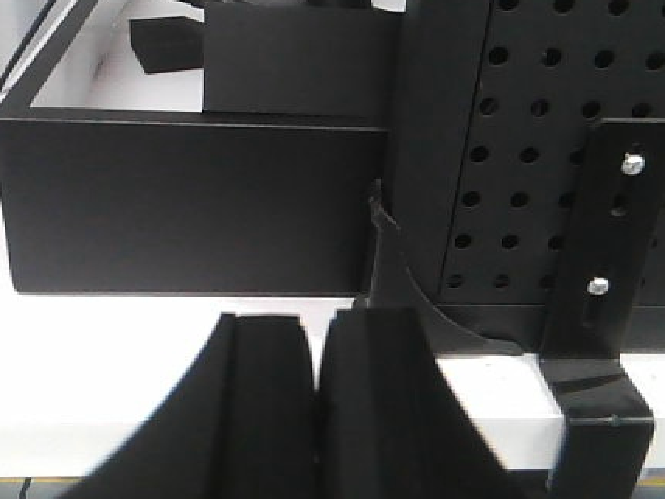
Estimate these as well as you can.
shallower of point <415, 125> and point <552, 457>: Point <415, 125>.
depth reading for point <191, 233>: 11.0 in.
camera-to-point <104, 316> distance: 11.1 in.
point <0, 460> depth: 9.9 in.
